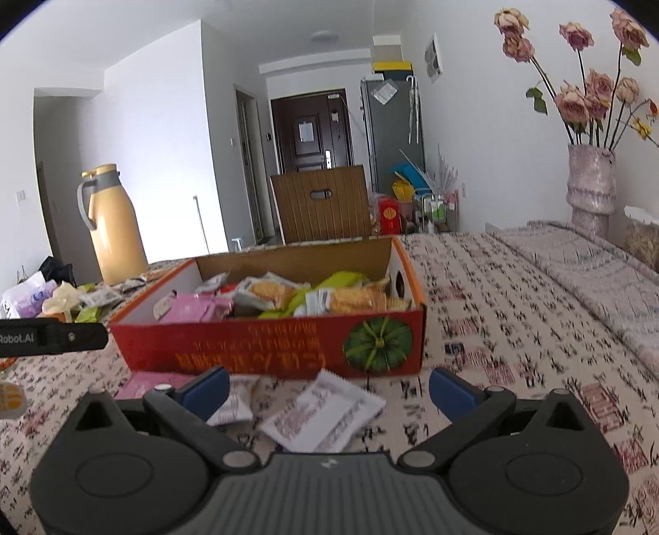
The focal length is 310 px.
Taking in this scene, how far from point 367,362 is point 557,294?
1.038ft

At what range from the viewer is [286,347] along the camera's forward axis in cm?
25.5

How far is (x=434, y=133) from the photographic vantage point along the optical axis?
219.9 centimetres

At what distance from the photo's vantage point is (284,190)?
1177 mm

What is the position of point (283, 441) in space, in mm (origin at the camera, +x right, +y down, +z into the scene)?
(-34, 104, 202)

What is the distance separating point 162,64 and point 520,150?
3150mm

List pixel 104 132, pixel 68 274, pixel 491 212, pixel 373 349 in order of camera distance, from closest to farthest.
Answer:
pixel 373 349
pixel 491 212
pixel 68 274
pixel 104 132

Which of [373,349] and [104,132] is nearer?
[373,349]

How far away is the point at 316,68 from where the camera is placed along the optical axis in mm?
3684

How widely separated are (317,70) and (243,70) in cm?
125.7

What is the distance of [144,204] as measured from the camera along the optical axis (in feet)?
8.71

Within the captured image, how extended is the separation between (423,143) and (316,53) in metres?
2.39

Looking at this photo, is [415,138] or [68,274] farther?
[415,138]

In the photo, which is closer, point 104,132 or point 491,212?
point 491,212

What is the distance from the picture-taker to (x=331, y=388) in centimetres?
23.9

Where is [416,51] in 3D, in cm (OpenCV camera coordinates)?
(79.0, -226.6, 205.9)

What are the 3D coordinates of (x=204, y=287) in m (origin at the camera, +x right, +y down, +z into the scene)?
(-0.191, -0.015, 0.440)

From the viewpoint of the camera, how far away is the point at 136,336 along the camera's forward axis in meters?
0.27

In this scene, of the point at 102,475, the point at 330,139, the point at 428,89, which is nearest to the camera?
the point at 102,475

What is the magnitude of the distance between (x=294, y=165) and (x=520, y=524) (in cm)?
494.5

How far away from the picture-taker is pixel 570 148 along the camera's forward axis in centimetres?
46.2

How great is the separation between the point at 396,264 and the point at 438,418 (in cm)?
21.8

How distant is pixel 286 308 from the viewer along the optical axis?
0.36 m
